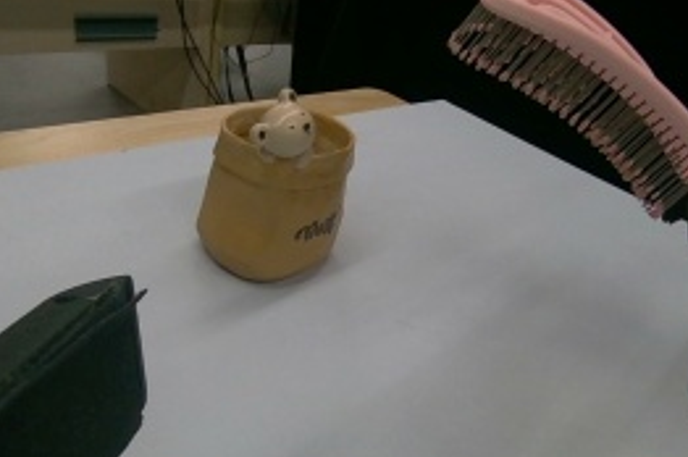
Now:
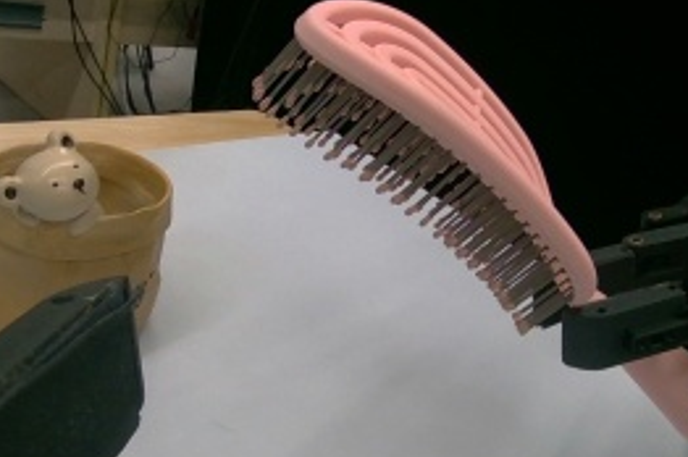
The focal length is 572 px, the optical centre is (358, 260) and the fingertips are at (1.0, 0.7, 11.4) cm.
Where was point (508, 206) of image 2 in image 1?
[643, 110]
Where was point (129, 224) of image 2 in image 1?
[333, 161]
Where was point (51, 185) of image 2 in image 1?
[288, 127]
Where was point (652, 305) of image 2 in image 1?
out of view
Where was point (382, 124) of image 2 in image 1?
[544, 60]
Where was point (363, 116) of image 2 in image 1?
[530, 56]
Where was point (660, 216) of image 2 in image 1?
out of view
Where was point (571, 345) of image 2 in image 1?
out of view
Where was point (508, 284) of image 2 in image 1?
[644, 172]
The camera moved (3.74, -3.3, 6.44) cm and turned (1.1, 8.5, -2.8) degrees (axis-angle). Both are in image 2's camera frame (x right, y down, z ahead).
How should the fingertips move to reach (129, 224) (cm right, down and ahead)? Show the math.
Same point in image 1: (333, 161)
Lens distortion: small
With the camera's turn undone = (333, 161) rotated by (-1.1, -8.5, 2.8) degrees = (252, 167)
Parallax in x = 252 − 129 = 123 px
Pixels from centre = 252 − 358 = -106 px
Depth = (focal length × move right − pixels from centre × move ahead) / parallax = (572 × 3.74 − (-106) × 6.44) / 123 = (2139.28 − (-682.64)) / 123 = 2821.92 / 123 = 22.9 cm
Right of the camera = (x − centre x) × depth / focal length = (129 − 358) × 22.9 / 572 = -9.2 cm
Down from the camera = (y − centre y) × depth / focal length = (224 − 260) × 22.9 / 572 = -1.4 cm
From the fingertips = (right, down, depth) − fingertips = (-9.2, -1.4, 22.9) − (1.0, 0.7, 11.4) = (-10.2, -2.1, 11.5) cm
Between the fingers? no
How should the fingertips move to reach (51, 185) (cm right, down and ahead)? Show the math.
Same point in image 1: (288, 127)
Lens distortion: small
With the camera's turn undone = (288, 127) rotated by (-1.1, -8.5, 2.8) degrees = (207, 129)
Parallax in x = 207 − 51 = 156 px
Pixels from centre = 207 − 358 = -151 px
Depth = (focal length × move right − pixels from centre × move ahead) / parallax = (572 × 3.74 − (-151) × 6.44) / 156 = (2139.28 − (-972.44)) / 156 = 3111.72 / 156 = 19.9 cm
Right of the camera = (x − centre x) × depth / focal length = (51 − 358) × 19.9 / 572 = -10.7 cm
Down from the camera = (y − centre y) × depth / focal length = (185 − 260) × 19.9 / 572 = -2.6 cm
From the fingertips = (right, down, depth) − fingertips = (-10.7, -2.6, 19.9) − (1.0, 0.7, 11.4) = (-11.7, -3.3, 8.5) cm
Between the fingers? no
